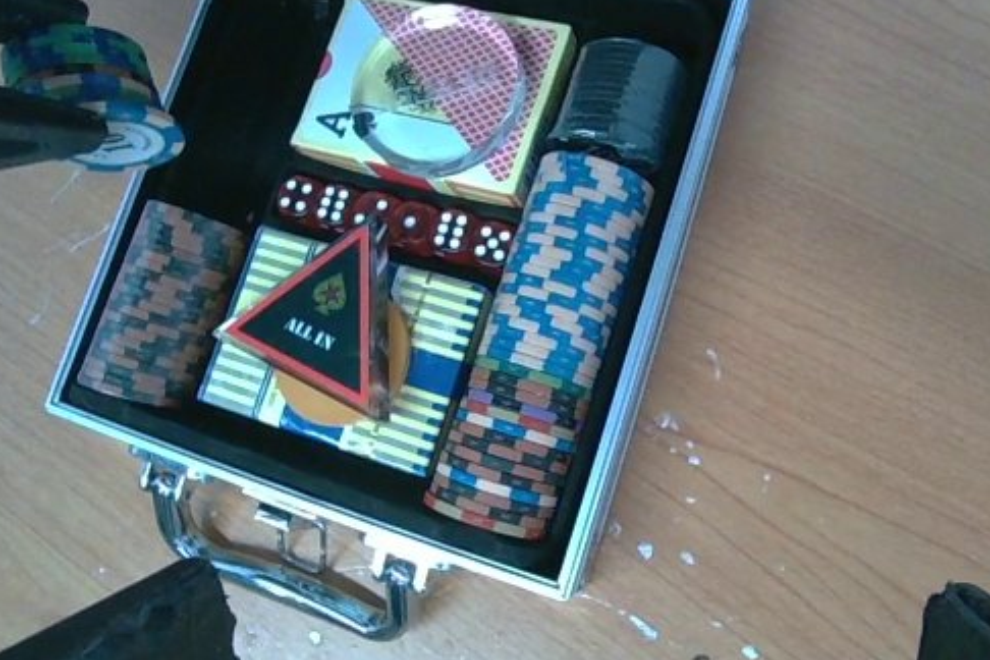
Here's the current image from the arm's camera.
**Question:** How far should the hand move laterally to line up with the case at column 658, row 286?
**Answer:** 2.3 cm right

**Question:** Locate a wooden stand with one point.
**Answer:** Not found

